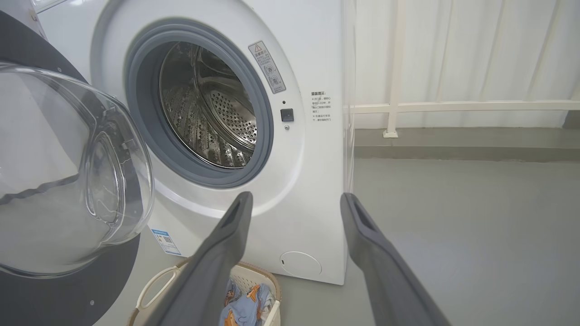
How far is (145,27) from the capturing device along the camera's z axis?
375mm

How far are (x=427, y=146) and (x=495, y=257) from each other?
53.3cm

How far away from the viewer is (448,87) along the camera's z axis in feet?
3.102

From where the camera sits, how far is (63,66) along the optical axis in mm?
310

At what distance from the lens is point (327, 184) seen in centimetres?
40.0

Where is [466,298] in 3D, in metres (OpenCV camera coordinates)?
(0.407, 0.306, 0.490)

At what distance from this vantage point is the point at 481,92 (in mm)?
916

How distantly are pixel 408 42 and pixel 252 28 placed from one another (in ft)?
2.790

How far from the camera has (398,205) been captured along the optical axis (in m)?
0.794

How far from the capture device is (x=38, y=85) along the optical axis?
0.255m

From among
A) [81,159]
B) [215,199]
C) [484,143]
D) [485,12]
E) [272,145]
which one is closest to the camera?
[81,159]

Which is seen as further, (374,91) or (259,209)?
(374,91)

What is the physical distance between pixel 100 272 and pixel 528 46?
140.0 cm

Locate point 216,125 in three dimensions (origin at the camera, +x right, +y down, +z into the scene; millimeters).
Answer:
(-240, -129, 758)

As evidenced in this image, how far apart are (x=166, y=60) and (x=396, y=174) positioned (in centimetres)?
89.7

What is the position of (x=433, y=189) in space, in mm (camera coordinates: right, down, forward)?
(555, 101, 842)

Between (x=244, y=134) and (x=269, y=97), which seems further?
(x=244, y=134)

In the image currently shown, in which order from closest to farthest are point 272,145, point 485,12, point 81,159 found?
point 81,159, point 272,145, point 485,12

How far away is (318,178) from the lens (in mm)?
399

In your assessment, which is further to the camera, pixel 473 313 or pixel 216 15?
pixel 473 313

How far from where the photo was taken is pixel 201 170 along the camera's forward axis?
0.527 meters

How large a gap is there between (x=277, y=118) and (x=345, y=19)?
176 millimetres

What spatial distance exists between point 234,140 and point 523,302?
863 mm
